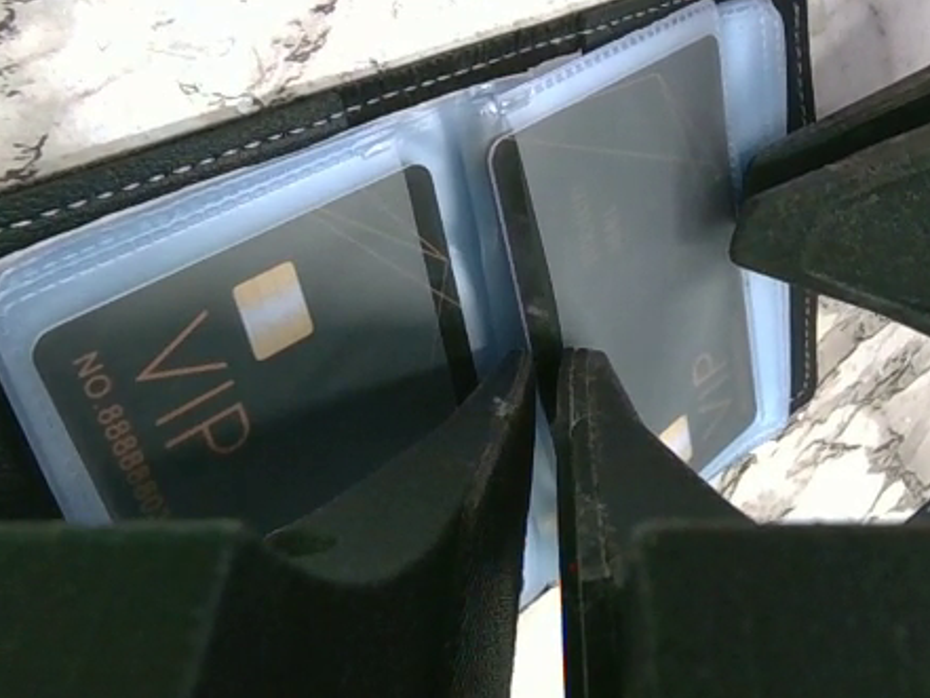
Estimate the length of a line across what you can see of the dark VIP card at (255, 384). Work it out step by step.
Real span ≈ 5.2 cm
Endpoints: (84, 462), (455, 295)
Apparent span = sqrt((455 - 84)^2 + (462 - 295)^2) = 407 px
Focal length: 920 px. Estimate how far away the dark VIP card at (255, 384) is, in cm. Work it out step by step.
Depth = focal length * real span / apparent span = 920 * 5.2 / 407 = 11.8 cm
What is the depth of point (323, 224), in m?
0.118
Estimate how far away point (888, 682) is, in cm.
3.0
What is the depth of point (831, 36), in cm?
19.5
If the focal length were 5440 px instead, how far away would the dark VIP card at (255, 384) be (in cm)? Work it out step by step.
Depth = focal length * real span / apparent span = 5440 * 5.2 / 407 = 69.5 cm
